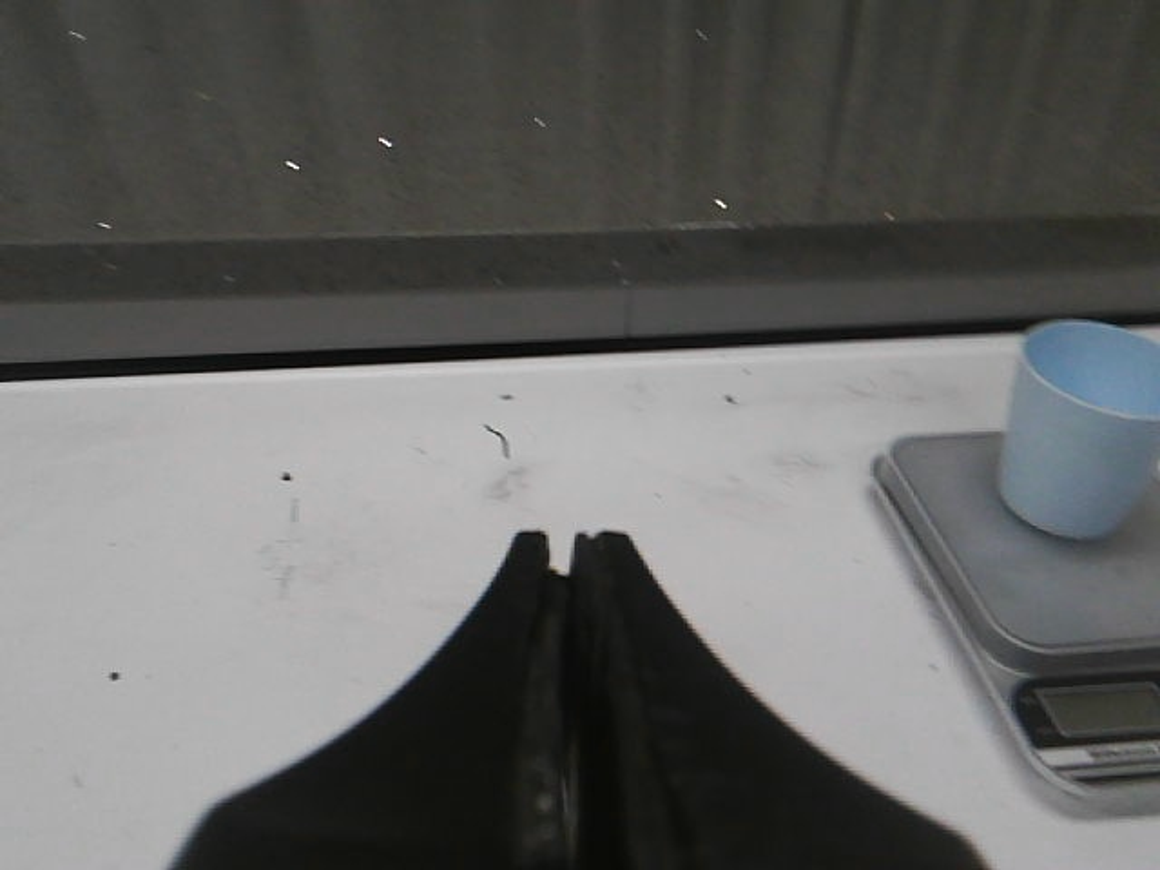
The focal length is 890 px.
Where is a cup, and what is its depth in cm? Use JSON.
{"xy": [1081, 443], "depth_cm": 39.5}
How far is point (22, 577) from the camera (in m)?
0.449
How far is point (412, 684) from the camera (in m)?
0.079
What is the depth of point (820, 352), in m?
0.632
